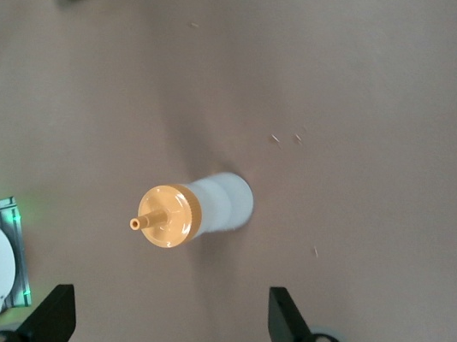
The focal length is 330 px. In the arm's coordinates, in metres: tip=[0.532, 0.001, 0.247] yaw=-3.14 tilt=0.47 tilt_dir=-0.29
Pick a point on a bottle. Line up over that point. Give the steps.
Bottle: at (175, 214)
Spot straight below the gripper: (279, 225)
Offset right in the image ≈ -0.056 m
Offset up in the image ≈ 0.027 m
Image right, in the arm's axes = (cos(yaw), sin(yaw)) = (cos(-3.14), sin(-3.14)) = (-1.000, -0.002)
Image up, in the arm's axes = (-sin(yaw), cos(yaw)) = (0.002, -1.000)
Move = offset right × image right + offset up × image up = -0.056 × (-1.000, -0.002) + 0.027 × (0.002, -1.000) = (0.056, -0.027) m
New position = tip + move = (0.532, 0.001) + (0.056, -0.027) = (0.588, -0.026) m
Length of the move = √(0.056² + (-0.027)²) = 0.062 m
Lined up before the move (within 0.02 m)? 0.062 ≥ 0.02, so no
